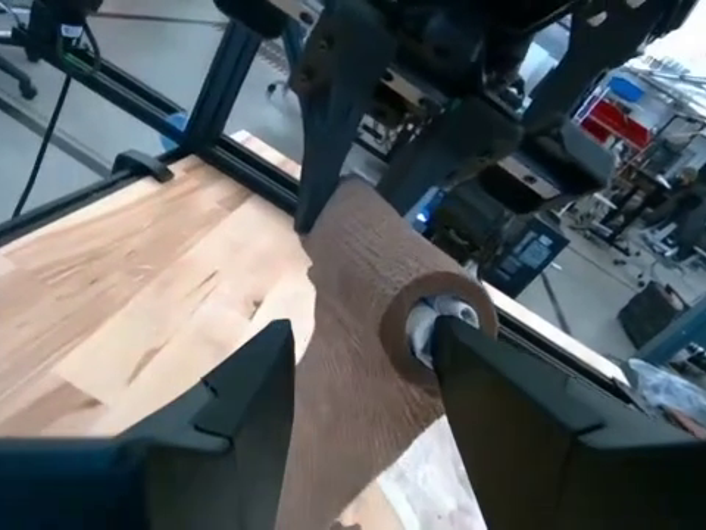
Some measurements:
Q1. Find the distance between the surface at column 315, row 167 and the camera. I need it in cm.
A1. 17.6 cm

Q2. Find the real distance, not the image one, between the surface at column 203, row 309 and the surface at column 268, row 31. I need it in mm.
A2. 254 mm

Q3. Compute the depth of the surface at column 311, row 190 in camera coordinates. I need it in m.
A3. 0.176 m

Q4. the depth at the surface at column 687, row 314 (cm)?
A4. 180.5 cm

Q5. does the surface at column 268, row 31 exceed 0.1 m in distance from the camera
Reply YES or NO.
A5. YES

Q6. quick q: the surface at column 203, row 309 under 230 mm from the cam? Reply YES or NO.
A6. NO

